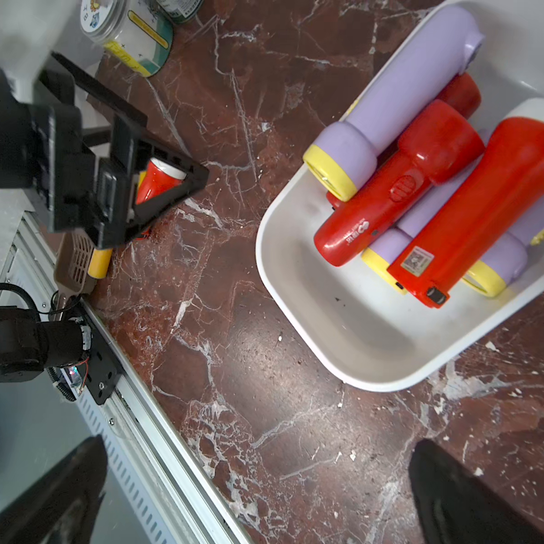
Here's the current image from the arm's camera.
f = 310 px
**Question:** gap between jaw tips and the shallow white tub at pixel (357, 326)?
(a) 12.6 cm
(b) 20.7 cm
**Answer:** b

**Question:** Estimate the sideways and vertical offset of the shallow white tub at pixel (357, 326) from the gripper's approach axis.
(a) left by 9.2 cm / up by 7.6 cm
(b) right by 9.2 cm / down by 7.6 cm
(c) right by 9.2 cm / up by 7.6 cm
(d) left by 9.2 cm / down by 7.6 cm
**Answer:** b

